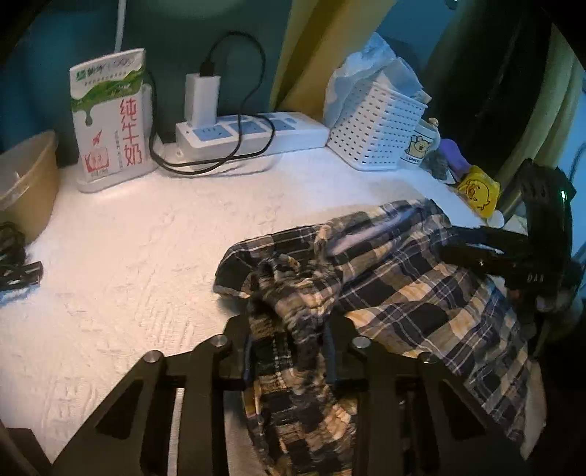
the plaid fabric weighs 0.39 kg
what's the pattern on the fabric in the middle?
it has a plaid pattern in dark and tan tones.

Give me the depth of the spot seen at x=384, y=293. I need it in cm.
13.6 centimetres

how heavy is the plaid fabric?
0.39 kg

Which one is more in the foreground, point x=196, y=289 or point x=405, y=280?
point x=196, y=289

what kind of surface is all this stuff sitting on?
a pale wooden tabletop

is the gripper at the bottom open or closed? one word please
closed

